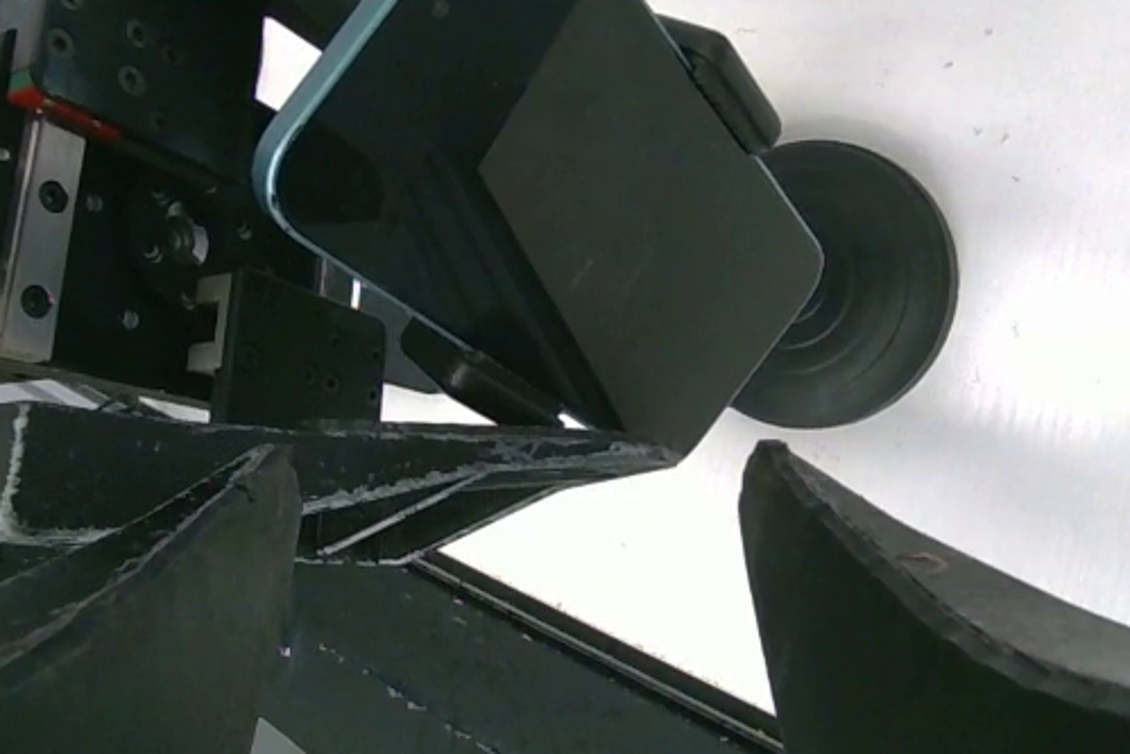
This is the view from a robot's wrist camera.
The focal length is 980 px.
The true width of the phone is 72 mm.
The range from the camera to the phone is 176 mm.
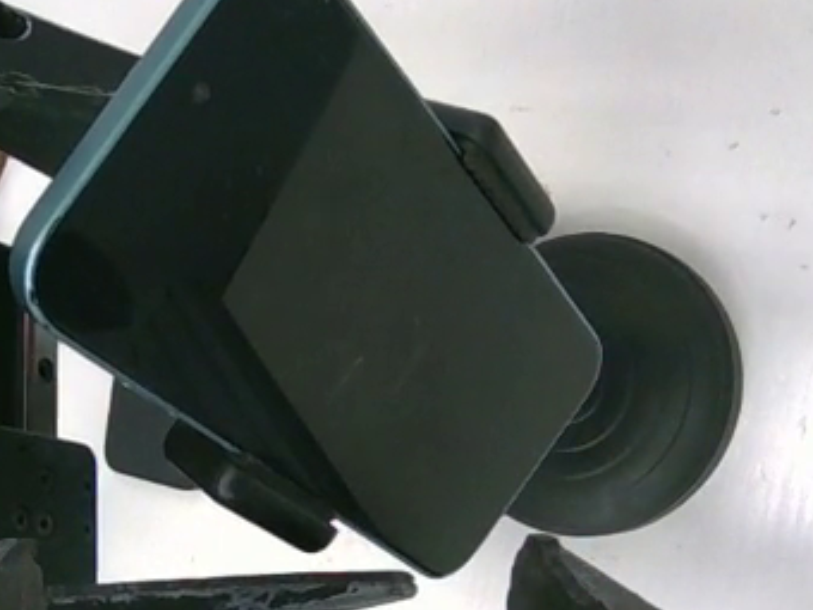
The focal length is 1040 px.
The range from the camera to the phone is 179 mm.
